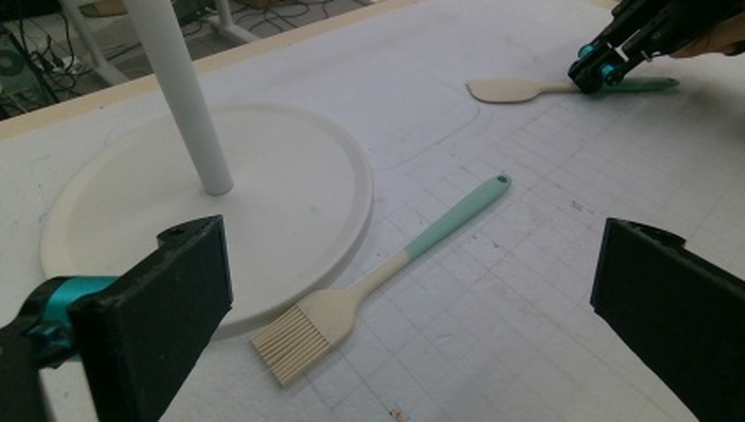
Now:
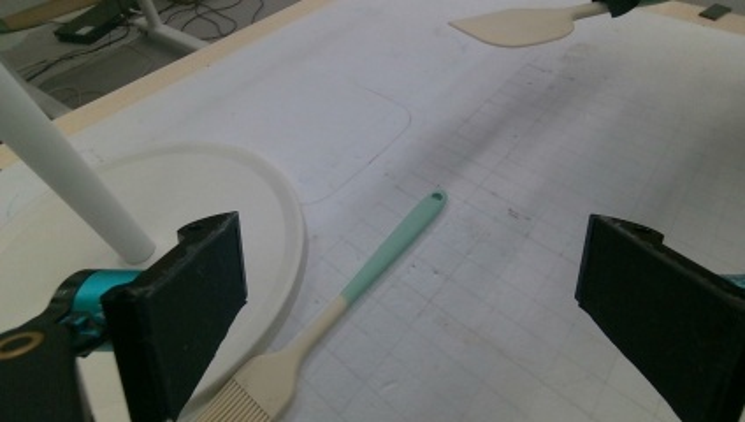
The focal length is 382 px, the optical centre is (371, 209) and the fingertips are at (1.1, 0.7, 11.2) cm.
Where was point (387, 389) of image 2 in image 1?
[442, 341]
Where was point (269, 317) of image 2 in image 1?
[333, 259]
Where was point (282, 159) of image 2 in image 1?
[354, 129]
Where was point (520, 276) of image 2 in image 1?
[581, 262]
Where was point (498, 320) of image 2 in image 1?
[556, 297]
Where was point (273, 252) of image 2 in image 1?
[341, 205]
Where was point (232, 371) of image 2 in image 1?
[296, 299]
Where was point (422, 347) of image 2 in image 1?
[479, 309]
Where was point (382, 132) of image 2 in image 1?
[450, 119]
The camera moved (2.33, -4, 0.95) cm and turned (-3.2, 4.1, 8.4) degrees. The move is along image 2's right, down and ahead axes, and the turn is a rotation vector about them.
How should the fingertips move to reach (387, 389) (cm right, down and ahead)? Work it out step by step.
In image 1: (442, 341)
Lens distortion: small
With the camera's turn undone = (442, 341) rotated by (3.2, -4.1, -8.4) degrees = (430, 307)
Parallax in y = 307 - 389 = -82 px
Pixels from centre = 307 - 209 = 98 px
Depth = (focal length * move down - pixels from centre * move ahead) / parallax = (382 * (-4) - 98 * 0.95) / (-82) = (-1528 - 93.1) / (-82) = -1621.1 / (-82) = 19.8 cm
Right of the camera = (x - centre x) * depth / focal length = (387 - 371) * 19.8 / 382 = 0.8 cm
Down from the camera = (y - centre y) * depth / focal length = (389 - 209) * 19.8 / 382 = 9.3 cm
Offset = (right, down, depth) - fingertips = (0.8, 9.3, 19.8) - (1.1, 0.7, 11.2) = (-0.3, 8.6, 8.6) cm
If I closed now, would that point be between the fingertips? no
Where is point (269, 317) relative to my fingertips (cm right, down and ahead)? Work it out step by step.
In image 1: (333, 259)
Lens distortion: small
With the camera's turn undone = (333, 259) rotated by (3.2, -4.1, -8.4) degrees = (312, 245)
Parallax in y = 245 - 317 = -72 px
Pixels from centre = 245 - 209 = 36 px
Depth = (focal length * move down - pixels from centre * move ahead) / parallax = (382 * (-4) - 36 * 0.95) / (-72) = (-1528 - 34.2) / (-72) = -1562.2 / (-72) = 21.7 cm
Right of the camera = (x - centre x) * depth / focal length = (269 - 371) * 21.7 / 382 = -5.8 cm
Down from the camera = (y - centre y) * depth / focal length = (317 - 209) * 21.7 / 382 = 6.1 cm
Offset = (right, down, depth) - fingertips = (-5.8, 6.1, 21.7) - (1.1, 0.7, 11.2) = (-6.9, 5.4, 10.5) cm
If I closed now, would that point be between the fingertips? no
